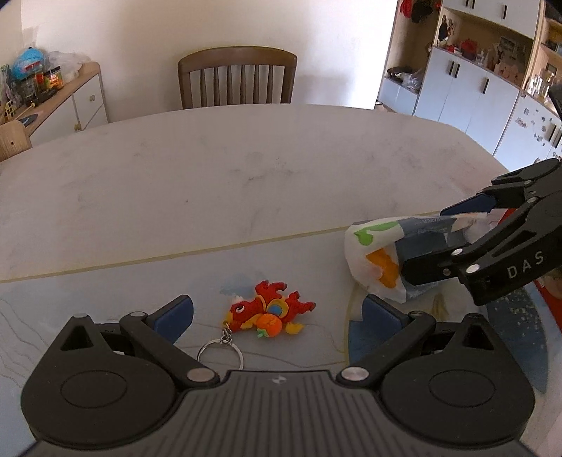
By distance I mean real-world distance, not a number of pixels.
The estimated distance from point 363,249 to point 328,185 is 13 cm.
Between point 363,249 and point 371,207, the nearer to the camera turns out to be point 363,249.
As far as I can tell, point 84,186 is 25 cm from the camera.
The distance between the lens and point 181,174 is 27 cm.
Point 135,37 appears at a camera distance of 66 cm.
